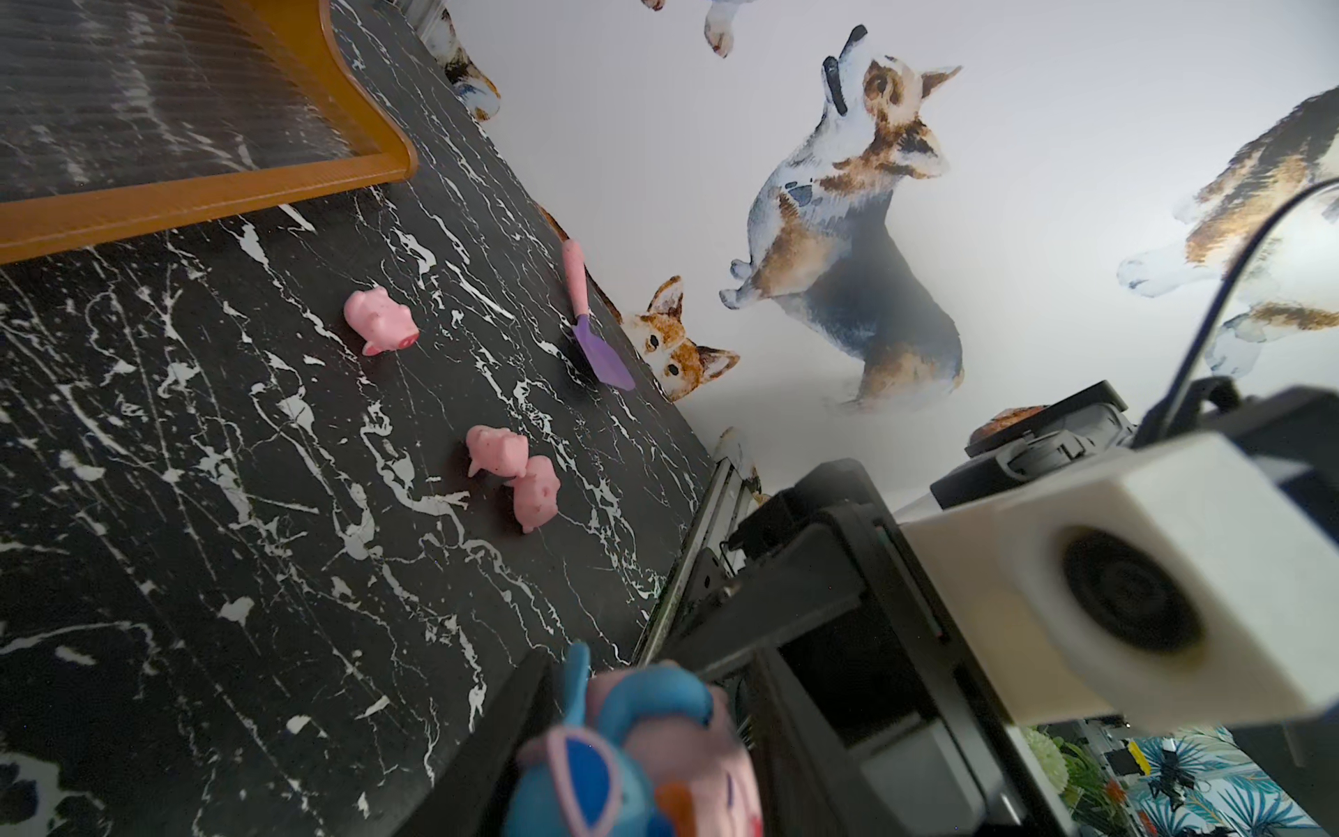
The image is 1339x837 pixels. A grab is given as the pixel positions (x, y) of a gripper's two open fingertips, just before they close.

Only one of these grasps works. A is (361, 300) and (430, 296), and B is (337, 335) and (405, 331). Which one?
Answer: B

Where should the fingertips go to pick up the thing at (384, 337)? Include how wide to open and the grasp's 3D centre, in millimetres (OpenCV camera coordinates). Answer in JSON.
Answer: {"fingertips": [[323, 273], [426, 381]], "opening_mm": 88, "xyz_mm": [-187, -50, 315]}

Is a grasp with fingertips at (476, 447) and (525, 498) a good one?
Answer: No

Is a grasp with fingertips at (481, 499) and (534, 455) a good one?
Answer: Yes

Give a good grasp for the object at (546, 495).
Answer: [[470, 422], [545, 529]]

